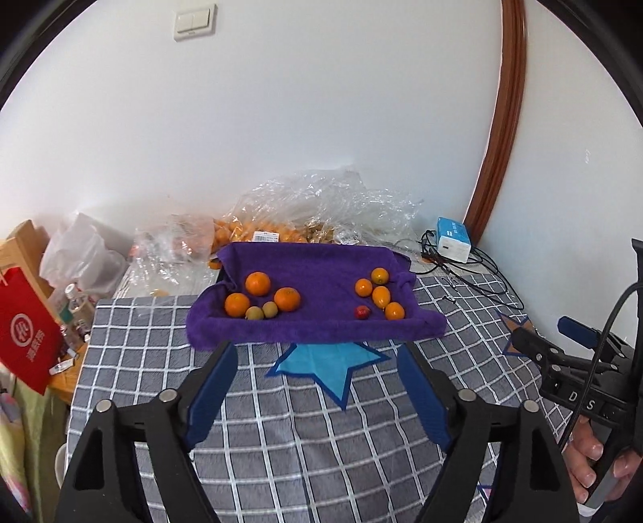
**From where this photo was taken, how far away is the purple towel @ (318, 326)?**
roughly 33.8cm

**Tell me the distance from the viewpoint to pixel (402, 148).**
roughly 53.8cm

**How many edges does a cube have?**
Twelve edges

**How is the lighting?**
The scene is evenly and brightly lit, with only soft shadows.

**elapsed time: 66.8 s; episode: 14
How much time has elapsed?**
66.8 s

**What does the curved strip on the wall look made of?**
It looks like it is made of brown wood.

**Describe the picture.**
A wrist or hand-held camera view shows oranges and other small round fruits on a purple cloth over a checkered tablecloth, with black gripper arms in front and bags and other clutter around the back.

